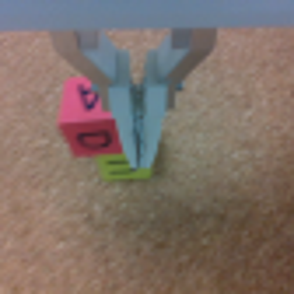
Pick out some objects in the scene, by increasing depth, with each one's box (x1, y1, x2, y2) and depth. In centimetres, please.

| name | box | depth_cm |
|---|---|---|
| pink letter block | [60, 77, 122, 158] | 20.9 |
| yellow-green letter block | [94, 154, 150, 182] | 25.0 |

